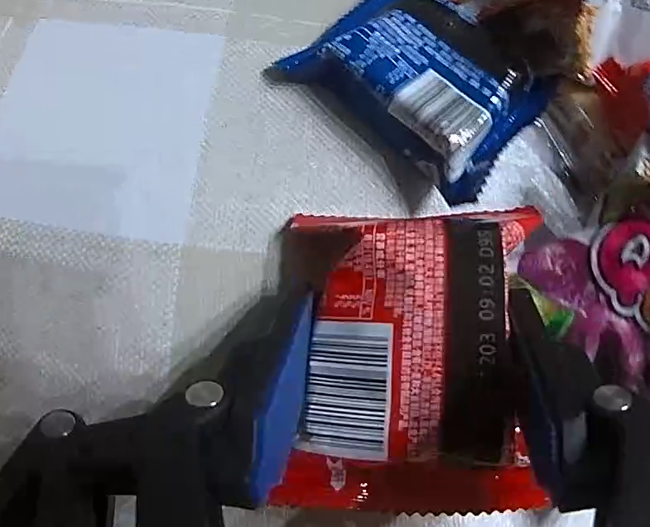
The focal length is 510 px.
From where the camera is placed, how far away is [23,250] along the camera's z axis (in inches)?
4.96

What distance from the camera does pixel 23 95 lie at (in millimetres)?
140

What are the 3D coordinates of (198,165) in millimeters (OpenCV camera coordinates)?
(-37, -27, 143)

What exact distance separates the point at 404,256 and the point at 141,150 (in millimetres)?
82

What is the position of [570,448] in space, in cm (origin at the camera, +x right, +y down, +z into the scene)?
(3.7, 3.1, 7.1)

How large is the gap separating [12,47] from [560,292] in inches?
7.72

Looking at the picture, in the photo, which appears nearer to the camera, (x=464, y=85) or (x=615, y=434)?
(x=615, y=434)

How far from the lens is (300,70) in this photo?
15.7 centimetres

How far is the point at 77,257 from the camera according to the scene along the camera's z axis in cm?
12.9

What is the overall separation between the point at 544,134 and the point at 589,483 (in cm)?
13.1

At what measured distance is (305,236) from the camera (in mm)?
137

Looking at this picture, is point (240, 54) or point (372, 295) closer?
point (372, 295)

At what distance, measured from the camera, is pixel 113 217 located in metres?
0.134

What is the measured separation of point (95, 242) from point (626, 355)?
0.479ft

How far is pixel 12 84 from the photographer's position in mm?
141

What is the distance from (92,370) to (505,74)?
148mm

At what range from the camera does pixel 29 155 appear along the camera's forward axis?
13.5cm

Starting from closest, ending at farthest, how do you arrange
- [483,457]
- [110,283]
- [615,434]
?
[615,434], [483,457], [110,283]

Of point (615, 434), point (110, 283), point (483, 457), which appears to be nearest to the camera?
point (615, 434)

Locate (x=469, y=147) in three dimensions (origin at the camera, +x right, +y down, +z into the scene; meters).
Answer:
(0.041, -0.033, 0.137)

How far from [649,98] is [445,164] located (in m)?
0.078

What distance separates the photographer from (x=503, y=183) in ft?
0.505

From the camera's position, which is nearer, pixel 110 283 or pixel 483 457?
pixel 483 457
